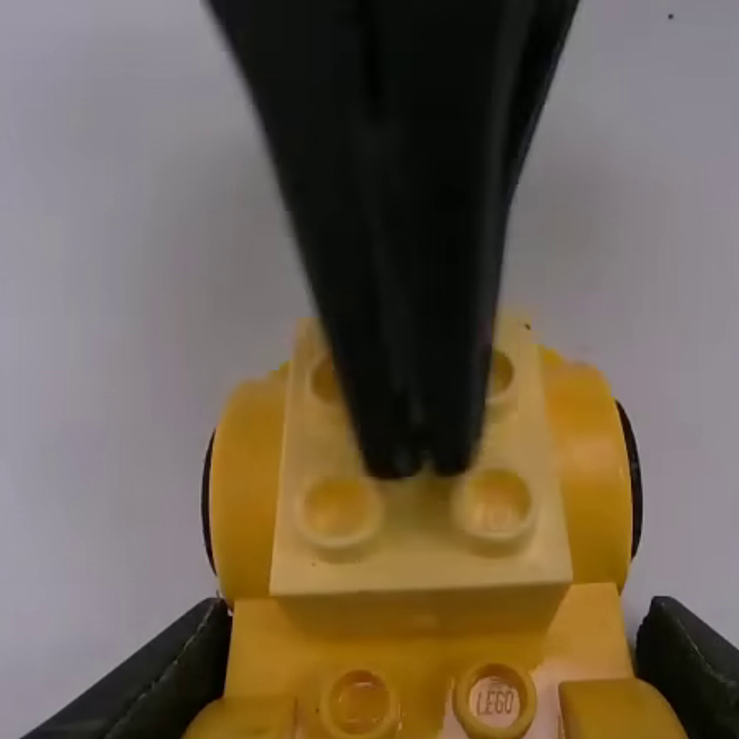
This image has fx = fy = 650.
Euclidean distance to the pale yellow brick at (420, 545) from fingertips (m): 0.03
